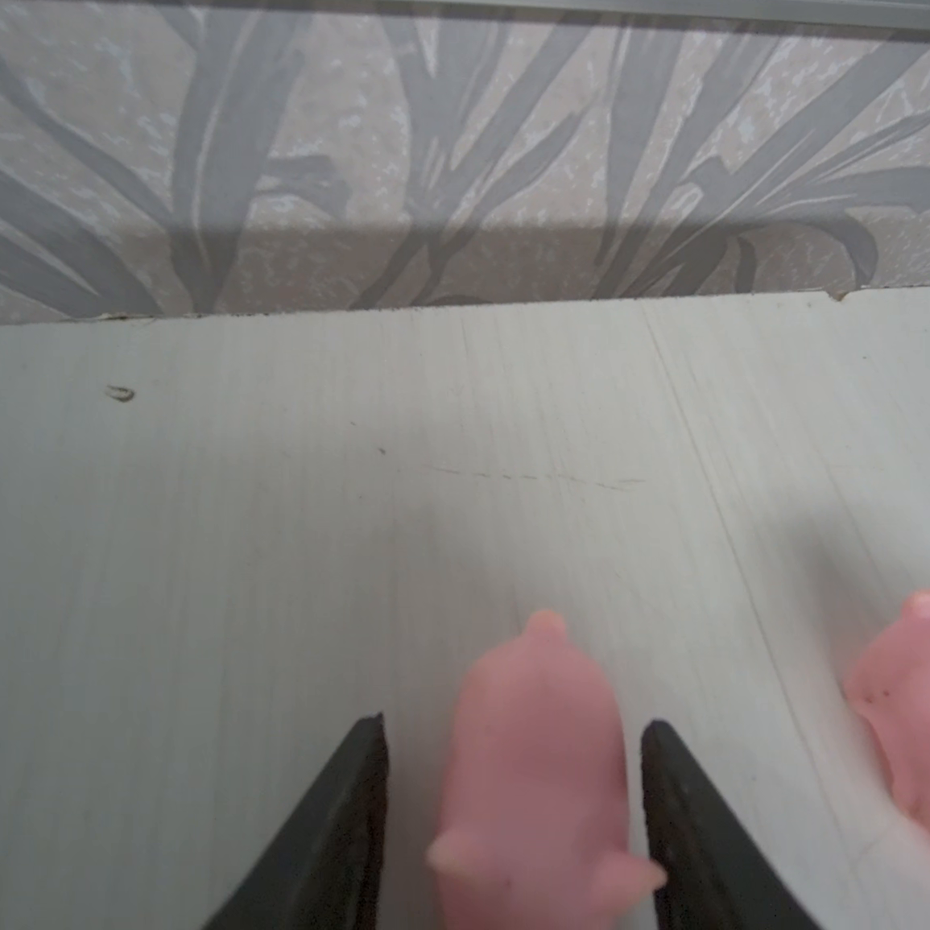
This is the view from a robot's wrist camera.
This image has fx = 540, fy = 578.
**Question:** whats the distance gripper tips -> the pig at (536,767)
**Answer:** 1.6 cm

